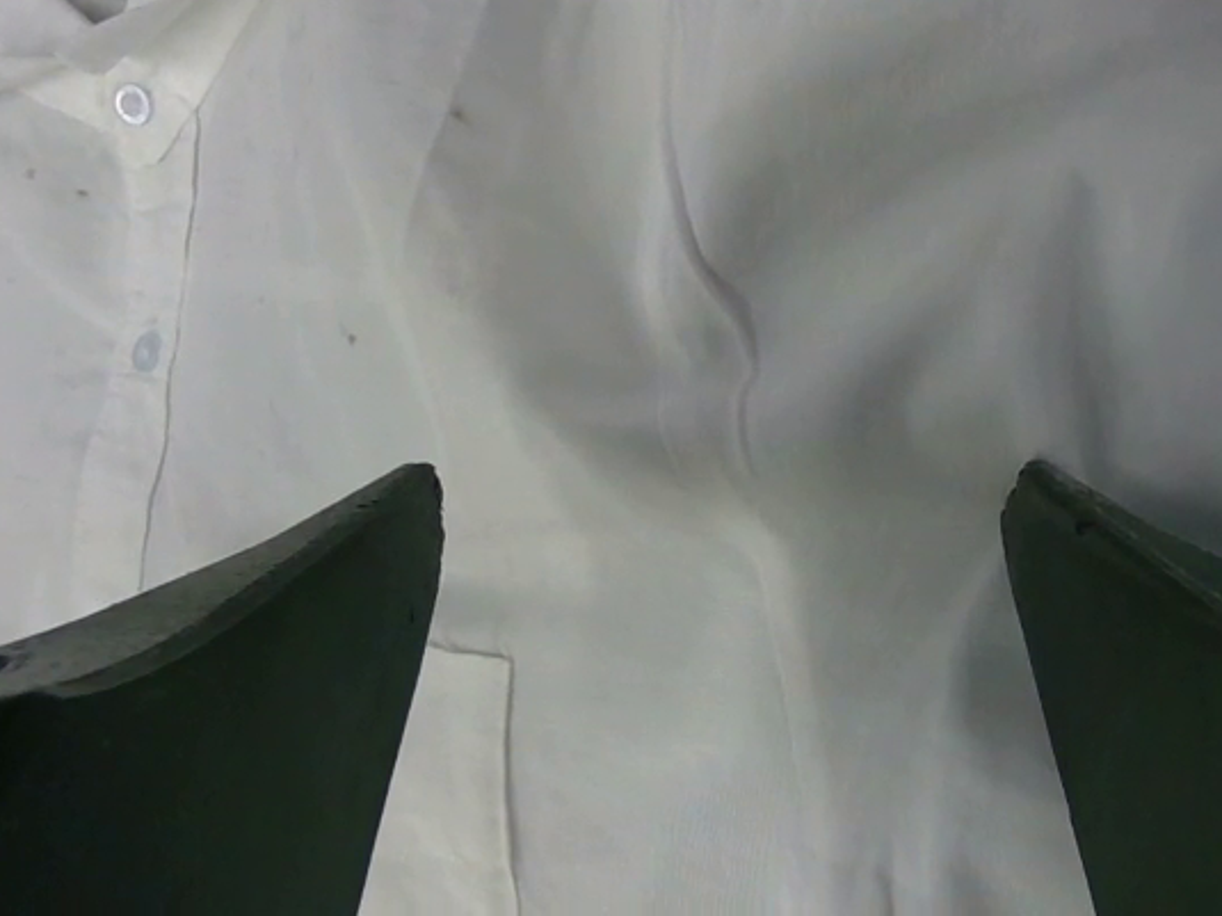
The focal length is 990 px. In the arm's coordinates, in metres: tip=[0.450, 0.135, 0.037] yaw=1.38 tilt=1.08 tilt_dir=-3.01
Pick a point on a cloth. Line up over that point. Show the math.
Cloth: at (585, 190)
Going straight down, the gripper lands at: (785, 481)
Offset right in the image ≈ -0.049 m
Offset up in the image ≈ 0.059 m
Image right, in the arm's axes = (cos(yaw), sin(yaw)) = (cos(1.38), sin(1.38)) = (0.190, 0.982)
Image up, in the arm's axes = (-sin(yaw), cos(yaw)) = (-0.982, 0.190)
Move = offset right · image right + offset up · image up = -0.049 · (0.190, 0.982) + 0.059 · (-0.982, 0.190) = (-0.067, -0.037) m
Goal = tip + move = (0.450, 0.135) + (-0.067, -0.037) = (0.383, 0.098) m
Distance to move = √((-0.067)² + (-0.037)²) = 0.077 m
Lined up already (within 0.02 m)? 0.077 ≥ 0.02, so no
